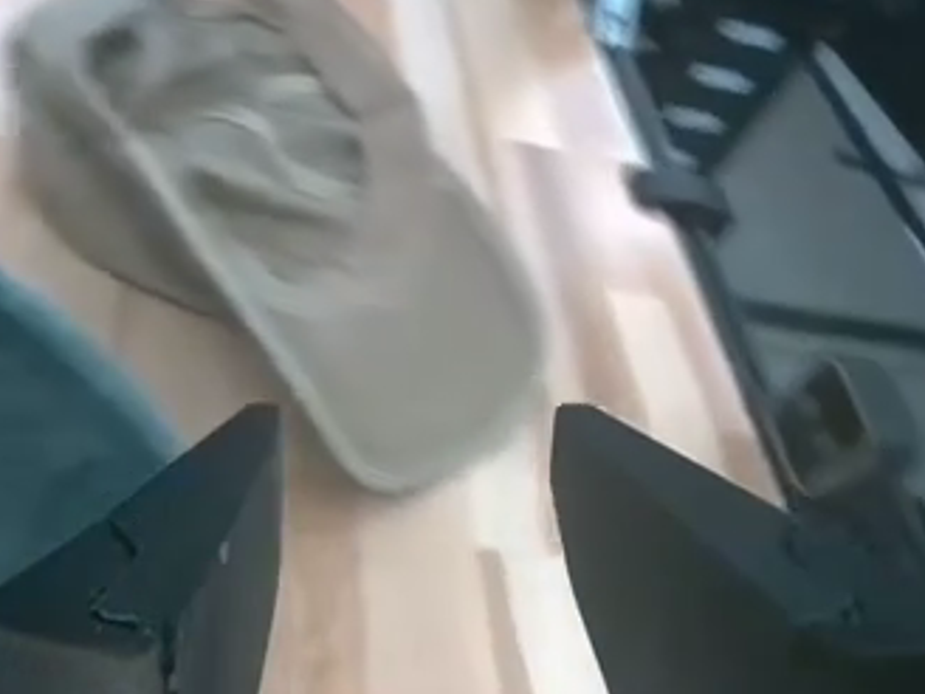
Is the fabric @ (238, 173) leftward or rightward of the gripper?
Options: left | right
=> left
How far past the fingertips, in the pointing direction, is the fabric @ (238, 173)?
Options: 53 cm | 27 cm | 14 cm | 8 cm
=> 27 cm
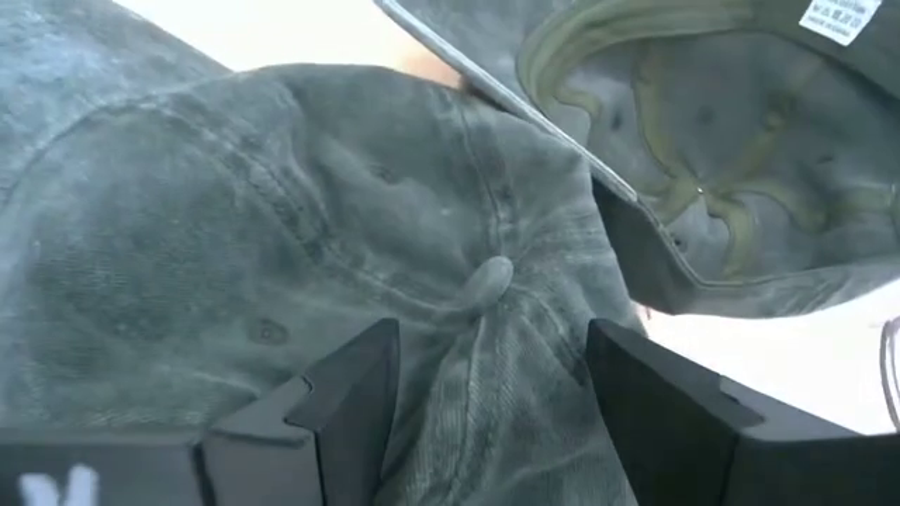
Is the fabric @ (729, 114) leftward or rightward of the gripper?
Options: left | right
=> right
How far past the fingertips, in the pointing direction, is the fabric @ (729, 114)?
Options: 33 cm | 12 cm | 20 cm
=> 20 cm
